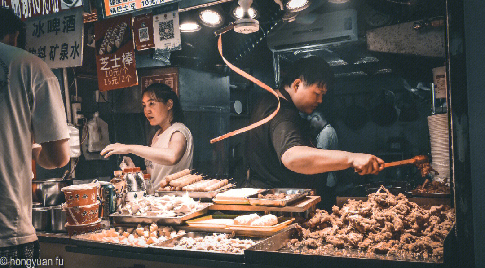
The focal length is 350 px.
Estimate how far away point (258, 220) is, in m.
2.775
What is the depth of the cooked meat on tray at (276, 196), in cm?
309.6
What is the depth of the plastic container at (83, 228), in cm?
306.2
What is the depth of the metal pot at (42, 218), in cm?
350.4
